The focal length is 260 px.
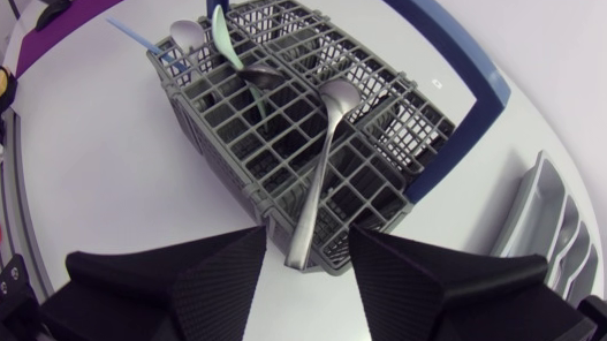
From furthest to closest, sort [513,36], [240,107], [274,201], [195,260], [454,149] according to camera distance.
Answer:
[513,36]
[240,107]
[274,201]
[454,149]
[195,260]

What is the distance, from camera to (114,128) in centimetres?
26.7

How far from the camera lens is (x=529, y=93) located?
0.439 metres

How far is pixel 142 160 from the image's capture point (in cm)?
25.7

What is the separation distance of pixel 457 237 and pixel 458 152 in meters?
0.223

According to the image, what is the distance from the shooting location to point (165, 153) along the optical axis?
265 millimetres

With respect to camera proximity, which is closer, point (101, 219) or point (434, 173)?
point (434, 173)

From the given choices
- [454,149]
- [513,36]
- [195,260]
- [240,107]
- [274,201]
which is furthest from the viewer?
[513,36]

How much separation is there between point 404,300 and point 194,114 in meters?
0.150

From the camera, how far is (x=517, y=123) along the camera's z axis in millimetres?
381

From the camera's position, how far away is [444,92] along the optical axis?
1.213 ft

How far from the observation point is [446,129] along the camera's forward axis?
0.573 ft

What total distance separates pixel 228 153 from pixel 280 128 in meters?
0.041

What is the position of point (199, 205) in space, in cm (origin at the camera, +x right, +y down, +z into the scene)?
(-10.4, 3.6, 24.8)

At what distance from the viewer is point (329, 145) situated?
148 mm

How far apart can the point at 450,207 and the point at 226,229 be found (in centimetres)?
26.1

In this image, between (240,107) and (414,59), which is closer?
(240,107)

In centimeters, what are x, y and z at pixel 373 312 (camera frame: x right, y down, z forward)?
(2.8, 5.7, 9.1)

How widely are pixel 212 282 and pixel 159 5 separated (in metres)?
0.536

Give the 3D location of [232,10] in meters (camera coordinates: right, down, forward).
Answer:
(-0.066, -0.144, 0.200)

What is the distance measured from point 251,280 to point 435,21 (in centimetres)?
13.0

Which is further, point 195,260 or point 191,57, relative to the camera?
point 191,57

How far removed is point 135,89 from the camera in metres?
0.294
